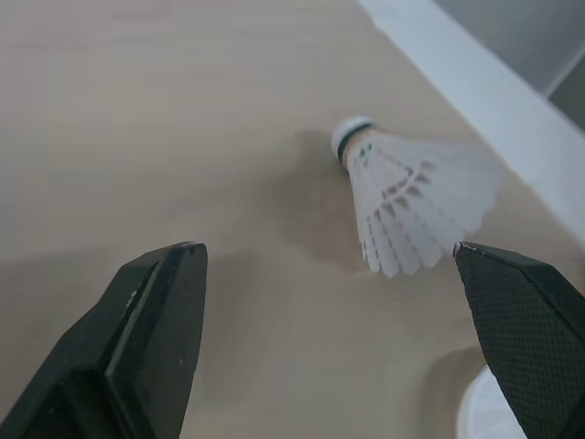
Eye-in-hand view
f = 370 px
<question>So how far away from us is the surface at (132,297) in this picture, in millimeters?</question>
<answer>66</answer>
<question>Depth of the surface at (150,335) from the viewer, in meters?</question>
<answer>0.062</answer>
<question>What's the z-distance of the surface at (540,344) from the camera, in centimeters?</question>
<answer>6.8</answer>
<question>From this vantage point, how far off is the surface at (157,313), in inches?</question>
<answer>2.6</answer>
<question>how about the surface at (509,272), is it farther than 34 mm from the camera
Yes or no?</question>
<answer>Yes.</answer>
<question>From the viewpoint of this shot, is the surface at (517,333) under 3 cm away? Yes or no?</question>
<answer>No.</answer>
